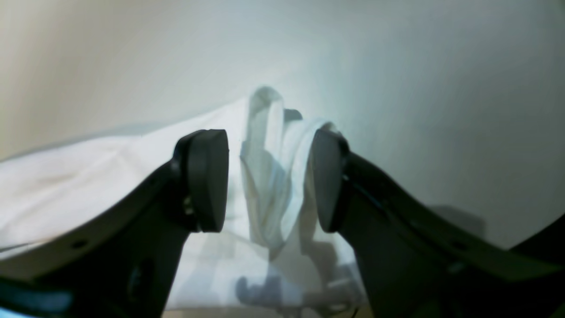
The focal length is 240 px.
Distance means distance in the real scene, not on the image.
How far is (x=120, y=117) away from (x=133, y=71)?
44mm

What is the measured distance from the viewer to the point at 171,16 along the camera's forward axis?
0.686 ft

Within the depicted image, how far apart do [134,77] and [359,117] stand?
7.92 inches

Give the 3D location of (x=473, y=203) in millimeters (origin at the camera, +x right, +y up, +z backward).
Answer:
(132, -30, -166)

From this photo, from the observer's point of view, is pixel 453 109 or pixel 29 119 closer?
pixel 453 109

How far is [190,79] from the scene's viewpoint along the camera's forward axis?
0.207 meters

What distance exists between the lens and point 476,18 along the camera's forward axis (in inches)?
6.36

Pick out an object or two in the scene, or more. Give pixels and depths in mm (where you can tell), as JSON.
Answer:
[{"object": "table", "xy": [397, 79], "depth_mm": 174}, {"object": "t-shirt", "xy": [265, 176]}]

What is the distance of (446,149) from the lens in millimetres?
169

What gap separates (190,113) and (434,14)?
0.650 feet

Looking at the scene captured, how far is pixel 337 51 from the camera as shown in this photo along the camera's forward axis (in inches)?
7.04

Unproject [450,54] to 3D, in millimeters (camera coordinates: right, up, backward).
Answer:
(117, 73, -166)

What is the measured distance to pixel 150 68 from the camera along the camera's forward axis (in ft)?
0.709

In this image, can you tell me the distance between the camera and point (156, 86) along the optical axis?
21.5 centimetres

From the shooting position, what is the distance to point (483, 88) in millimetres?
162

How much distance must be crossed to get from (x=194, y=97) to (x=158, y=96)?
0.037 meters

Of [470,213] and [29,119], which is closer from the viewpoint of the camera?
[470,213]
